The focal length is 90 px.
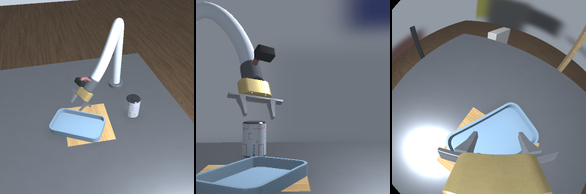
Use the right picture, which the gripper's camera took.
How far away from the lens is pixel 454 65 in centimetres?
40.1

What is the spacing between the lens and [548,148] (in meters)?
0.222

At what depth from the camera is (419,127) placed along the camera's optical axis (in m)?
0.241

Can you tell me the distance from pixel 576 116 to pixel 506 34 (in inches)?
54.76

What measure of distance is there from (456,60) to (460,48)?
140 mm

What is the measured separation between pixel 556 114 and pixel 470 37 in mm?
787

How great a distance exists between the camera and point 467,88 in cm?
33.3

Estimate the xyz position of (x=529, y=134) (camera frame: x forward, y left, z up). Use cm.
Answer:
(24.9, -13.4, -12.8)

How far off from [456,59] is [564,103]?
0.621 meters

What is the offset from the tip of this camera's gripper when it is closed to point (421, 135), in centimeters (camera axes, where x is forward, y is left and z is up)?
(10.9, 26.2, -7.9)

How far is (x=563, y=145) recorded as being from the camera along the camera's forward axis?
219mm

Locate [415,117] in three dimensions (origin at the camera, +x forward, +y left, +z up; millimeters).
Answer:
(256, 298, -80)

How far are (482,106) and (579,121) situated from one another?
0.520 metres

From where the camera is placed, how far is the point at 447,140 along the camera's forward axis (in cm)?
20.7

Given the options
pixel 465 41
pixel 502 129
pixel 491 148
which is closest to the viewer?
pixel 491 148

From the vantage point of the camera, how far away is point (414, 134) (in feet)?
0.733

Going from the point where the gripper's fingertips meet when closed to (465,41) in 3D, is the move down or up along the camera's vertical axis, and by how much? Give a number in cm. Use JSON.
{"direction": "up", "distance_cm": 48.1}

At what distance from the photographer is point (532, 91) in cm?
34.4

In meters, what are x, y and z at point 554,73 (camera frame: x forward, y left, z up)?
(0.435, -0.426, 0.159)

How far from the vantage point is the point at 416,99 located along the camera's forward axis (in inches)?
11.54

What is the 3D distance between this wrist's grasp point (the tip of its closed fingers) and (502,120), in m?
0.159

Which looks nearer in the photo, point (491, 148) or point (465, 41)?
point (491, 148)

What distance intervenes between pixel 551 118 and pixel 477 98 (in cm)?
30.7

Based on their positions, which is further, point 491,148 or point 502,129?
point 502,129

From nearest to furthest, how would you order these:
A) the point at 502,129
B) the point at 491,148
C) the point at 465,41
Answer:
the point at 491,148 → the point at 502,129 → the point at 465,41

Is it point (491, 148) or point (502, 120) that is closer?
point (491, 148)

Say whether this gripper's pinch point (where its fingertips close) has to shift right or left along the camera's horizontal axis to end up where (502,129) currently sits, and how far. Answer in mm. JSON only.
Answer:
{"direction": "right", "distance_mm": 28}
